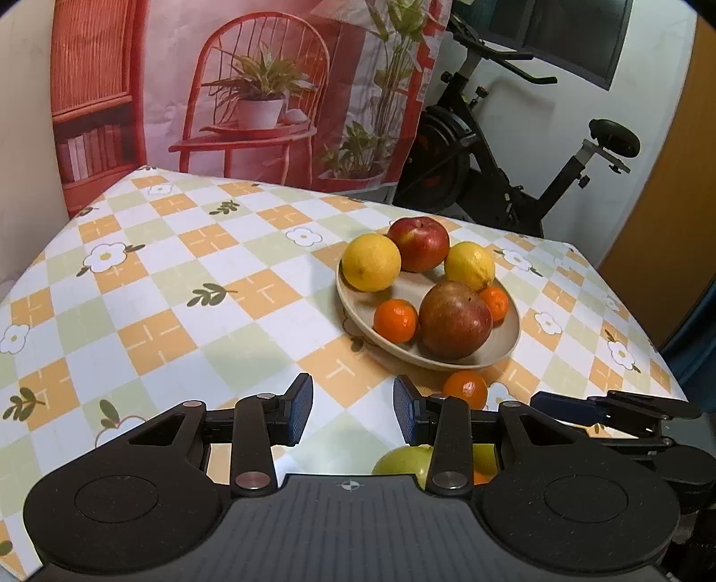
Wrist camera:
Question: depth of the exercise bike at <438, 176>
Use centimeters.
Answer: 132.8 centimeters

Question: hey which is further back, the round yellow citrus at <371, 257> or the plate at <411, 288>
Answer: The plate

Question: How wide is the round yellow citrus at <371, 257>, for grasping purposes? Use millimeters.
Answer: 56 millimeters

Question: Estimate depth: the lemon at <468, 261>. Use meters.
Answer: 0.330 meters

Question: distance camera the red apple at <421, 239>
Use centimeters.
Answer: 33.6 centimeters

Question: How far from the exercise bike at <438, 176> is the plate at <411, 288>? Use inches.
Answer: 45.3 inches

